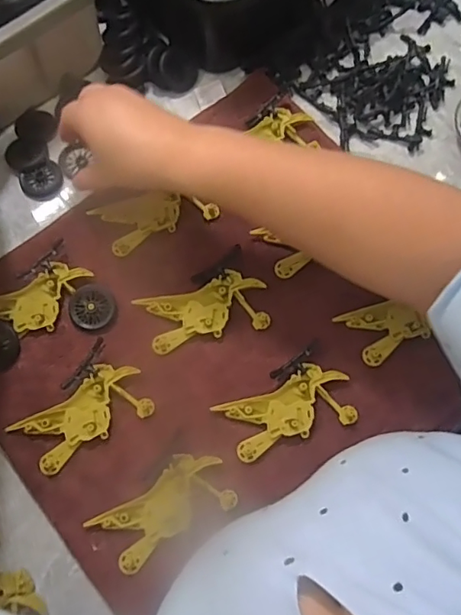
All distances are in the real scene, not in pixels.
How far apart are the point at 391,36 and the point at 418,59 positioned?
40 millimetres

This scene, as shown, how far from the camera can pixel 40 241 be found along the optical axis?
447 millimetres

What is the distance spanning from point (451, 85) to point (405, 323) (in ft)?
0.832

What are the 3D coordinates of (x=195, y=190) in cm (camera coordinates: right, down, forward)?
(-2.4, -7.7, 33.6)

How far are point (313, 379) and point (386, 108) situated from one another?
0.881 ft

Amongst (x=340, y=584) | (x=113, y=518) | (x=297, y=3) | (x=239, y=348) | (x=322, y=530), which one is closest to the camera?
(x=340, y=584)

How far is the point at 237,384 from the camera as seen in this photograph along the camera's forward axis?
16.01 inches

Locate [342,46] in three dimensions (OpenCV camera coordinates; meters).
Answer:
(0.108, -0.256, 0.513)

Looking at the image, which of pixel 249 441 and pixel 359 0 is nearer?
pixel 249 441

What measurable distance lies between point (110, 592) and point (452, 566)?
0.249 m

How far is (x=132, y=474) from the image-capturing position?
383 millimetres

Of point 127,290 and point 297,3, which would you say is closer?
point 127,290

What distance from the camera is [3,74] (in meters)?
0.437

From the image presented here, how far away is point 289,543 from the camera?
28.8 centimetres

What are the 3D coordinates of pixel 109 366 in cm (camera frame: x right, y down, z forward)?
(-9.8, 4.8, 40.1)

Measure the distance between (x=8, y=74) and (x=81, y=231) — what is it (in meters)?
0.151

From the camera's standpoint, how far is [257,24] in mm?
478

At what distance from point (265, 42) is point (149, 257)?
238mm

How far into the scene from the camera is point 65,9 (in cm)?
41.1

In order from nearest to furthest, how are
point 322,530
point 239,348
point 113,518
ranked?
point 322,530 < point 113,518 < point 239,348

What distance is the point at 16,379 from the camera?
15.75 inches

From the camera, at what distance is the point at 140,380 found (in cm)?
40.7

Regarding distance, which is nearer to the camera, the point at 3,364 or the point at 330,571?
the point at 330,571
